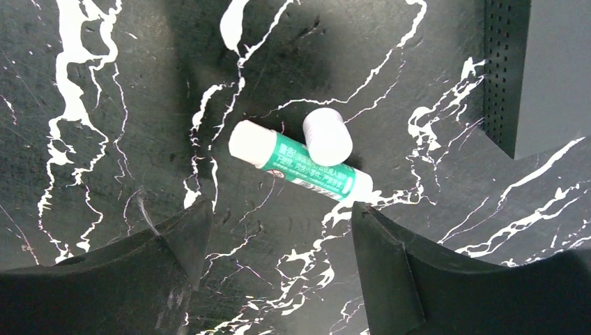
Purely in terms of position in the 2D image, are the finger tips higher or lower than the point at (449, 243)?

higher

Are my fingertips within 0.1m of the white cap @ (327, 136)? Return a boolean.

true

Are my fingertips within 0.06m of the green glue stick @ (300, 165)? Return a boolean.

true

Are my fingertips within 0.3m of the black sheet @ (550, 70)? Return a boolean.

true

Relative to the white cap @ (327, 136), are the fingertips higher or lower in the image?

lower

